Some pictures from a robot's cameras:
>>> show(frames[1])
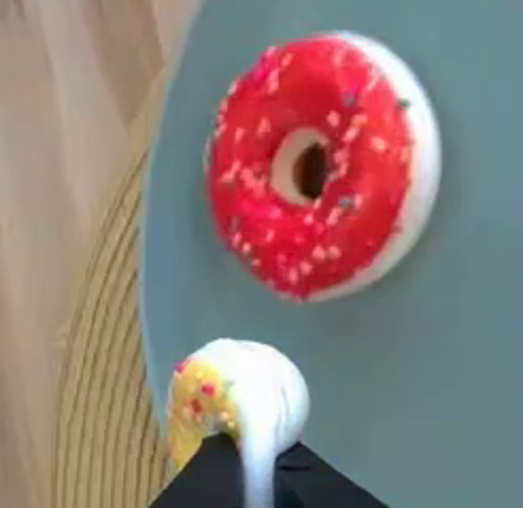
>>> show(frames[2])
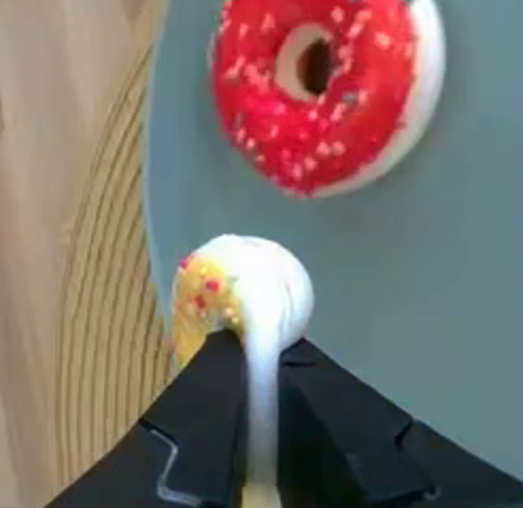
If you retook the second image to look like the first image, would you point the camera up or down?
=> up
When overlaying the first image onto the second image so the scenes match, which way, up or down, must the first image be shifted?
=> up
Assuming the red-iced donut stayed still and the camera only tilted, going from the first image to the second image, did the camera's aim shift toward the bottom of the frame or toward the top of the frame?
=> toward the bottom of the frame
